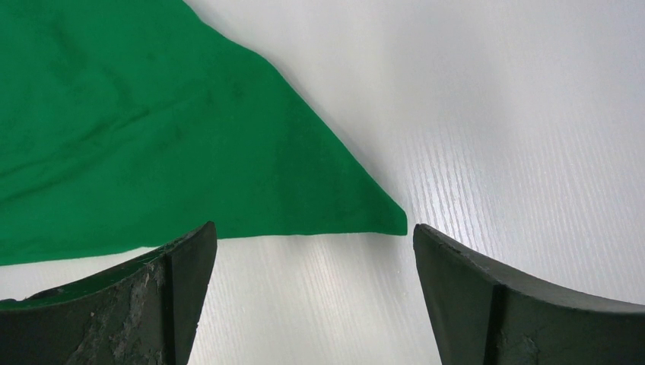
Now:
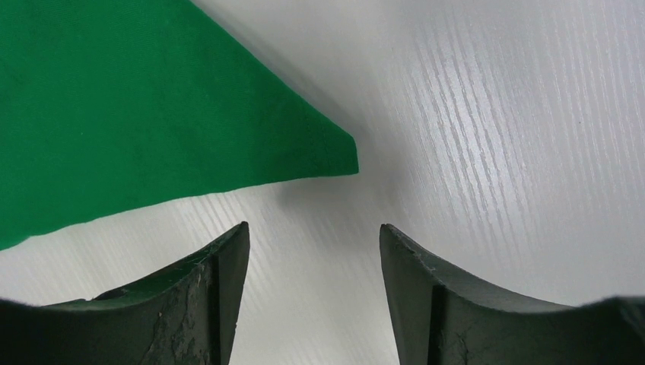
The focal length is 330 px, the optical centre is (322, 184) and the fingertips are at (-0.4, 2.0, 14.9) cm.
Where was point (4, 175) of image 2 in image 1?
[138, 202]
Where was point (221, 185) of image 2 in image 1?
[307, 229]
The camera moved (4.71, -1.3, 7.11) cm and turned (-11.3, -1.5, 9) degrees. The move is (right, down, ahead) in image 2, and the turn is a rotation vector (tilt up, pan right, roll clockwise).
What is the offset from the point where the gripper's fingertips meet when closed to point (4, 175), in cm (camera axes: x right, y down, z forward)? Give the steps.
Same point in image 1: (138, 202)
Lens distortion: small
Without the rotation = (138, 202) rotated by (11.3, 1.5, -9) degrees = (149, 165)
Disparity in x = 149 − 4 = 145 px
Pixels from centre = 149 − 322 = -173 px
Depth = (focal length × move right − pixels from centre × move ahead) / disparity = (330 × 4.71 − (-173) × 7.11) / 145 = (1554.3 − (-1230.03)) / 145 = 2784.33 / 145 = 19.2 cm
Right of the camera ≈ -18.8 cm
Down from the camera ≈ -0.6 cm
Offset = (right, down, depth) − fingertips = (-18.8, -0.6, 19.2) − (-0.4, 2.0, 14.9) = (-18.4, -2.6, 4.3) cm
Is that point where the fingertips would close? no
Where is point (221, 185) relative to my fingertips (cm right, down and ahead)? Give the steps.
Same point in image 1: (307, 229)
Lens distortion: small
Without the rotation = (307, 229) rotated by (11.3, 1.5, -9) degrees = (318, 165)
Disparity in x = 318 − 221 = 97 px
Pixels from centre = 318 − 322 = -4 px
Depth = (focal length × move right − pixels from centre × move ahead) / disparity = (330 × 4.71 − (-4) × 7.11) / 97 = (1554.3 − (-28.44)) / 97 = 1582.74 / 97 = 16.3 cm
Right of the camera = (x − centre x) × depth / focal length = (221 − 322) × 16.3 / 330 = -5.0 cm
Down from the camera = (y − centre y) × depth / focal length = (185 − 184) × 16.3 / 330 = 0.0 cm
Offset = (right, down, depth) − fingertips = (-5.0, 0.0, 16.3) − (-0.4, 2.0, 14.9) = (-4.6, -2.0, 1.4) cm
Is that point where the fingertips would close? no
